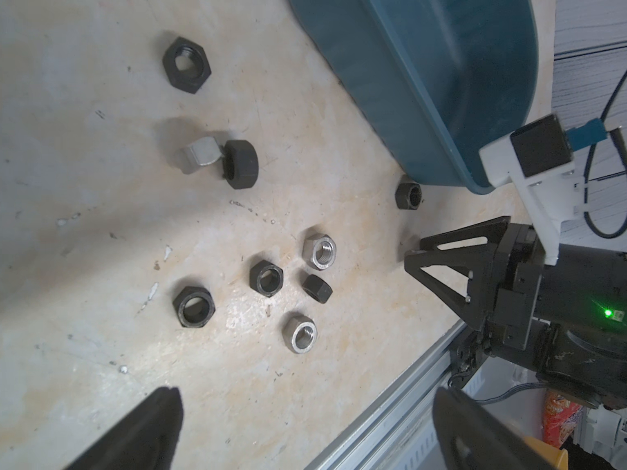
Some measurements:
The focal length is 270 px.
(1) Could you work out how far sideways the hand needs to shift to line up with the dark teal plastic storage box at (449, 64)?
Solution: 0.152 metres right
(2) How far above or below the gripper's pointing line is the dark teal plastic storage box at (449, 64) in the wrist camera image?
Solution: 0.109 metres up
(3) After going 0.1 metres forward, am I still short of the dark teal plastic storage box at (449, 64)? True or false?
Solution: true
